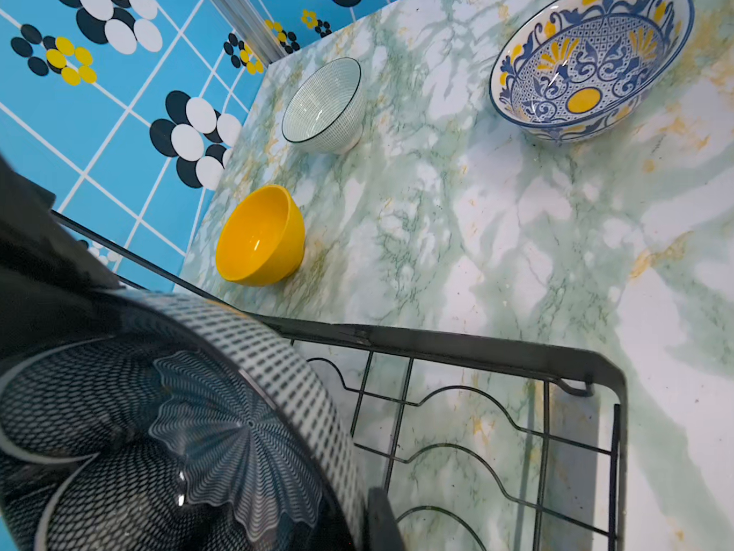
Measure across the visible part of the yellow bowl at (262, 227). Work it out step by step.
True size ≈ 10.9 cm
Opposite edges: (257, 286), (263, 187)
Apparent size = √((263 − 257)² + (286 − 187)²) = 99 px
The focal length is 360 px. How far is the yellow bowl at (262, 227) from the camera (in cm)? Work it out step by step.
Distance from the camera = focal length × true size ÷ apparent size = 360 × 10.9 ÷ 99 = 39.6 cm
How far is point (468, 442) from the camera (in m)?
0.240
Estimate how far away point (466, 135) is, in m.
0.347
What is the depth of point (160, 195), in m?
0.585
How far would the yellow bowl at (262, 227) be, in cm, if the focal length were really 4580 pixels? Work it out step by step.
Distance from the camera = focal length × true size ÷ apparent size = 4580 × 10.9 ÷ 99 = 504.3 cm
